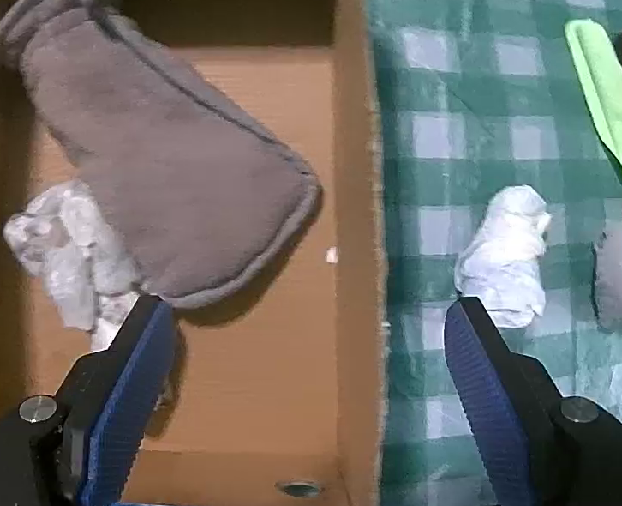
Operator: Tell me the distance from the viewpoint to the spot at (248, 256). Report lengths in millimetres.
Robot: 287 millimetres.
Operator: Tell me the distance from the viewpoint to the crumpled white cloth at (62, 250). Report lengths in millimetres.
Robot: 261 millimetres.
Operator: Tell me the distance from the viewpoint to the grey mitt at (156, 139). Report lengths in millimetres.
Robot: 273 millimetres.
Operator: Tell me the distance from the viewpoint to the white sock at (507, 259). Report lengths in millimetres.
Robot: 277 millimetres.
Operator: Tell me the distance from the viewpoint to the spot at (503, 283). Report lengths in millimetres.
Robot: 271 millimetres.
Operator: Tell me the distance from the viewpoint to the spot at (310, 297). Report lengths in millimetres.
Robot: 313 millimetres.
